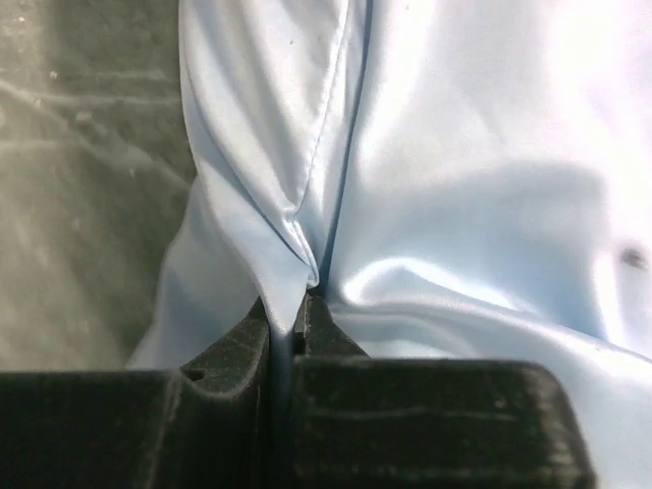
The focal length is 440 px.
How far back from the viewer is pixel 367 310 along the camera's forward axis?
15.9 centimetres

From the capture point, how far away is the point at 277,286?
127 mm

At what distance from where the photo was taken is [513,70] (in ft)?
0.656

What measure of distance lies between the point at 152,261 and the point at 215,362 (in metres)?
0.157

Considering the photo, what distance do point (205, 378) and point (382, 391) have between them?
4.6cm

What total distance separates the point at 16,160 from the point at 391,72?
15.8 cm

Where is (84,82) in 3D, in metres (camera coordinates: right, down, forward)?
(-0.110, -0.074, 0.196)

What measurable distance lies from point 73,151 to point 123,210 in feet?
0.112

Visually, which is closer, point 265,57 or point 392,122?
point 265,57

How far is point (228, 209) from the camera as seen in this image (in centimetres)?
14.7

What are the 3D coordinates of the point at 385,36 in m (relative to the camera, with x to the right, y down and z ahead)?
(0.023, -0.081, 0.172)

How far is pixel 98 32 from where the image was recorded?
0.199 meters

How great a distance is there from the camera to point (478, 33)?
19.4cm

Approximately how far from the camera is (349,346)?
0.295 feet

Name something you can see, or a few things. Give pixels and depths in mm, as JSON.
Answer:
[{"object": "pillowcase", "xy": [485, 153], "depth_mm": 193}]

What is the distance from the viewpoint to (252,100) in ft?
0.496

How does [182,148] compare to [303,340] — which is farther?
[182,148]
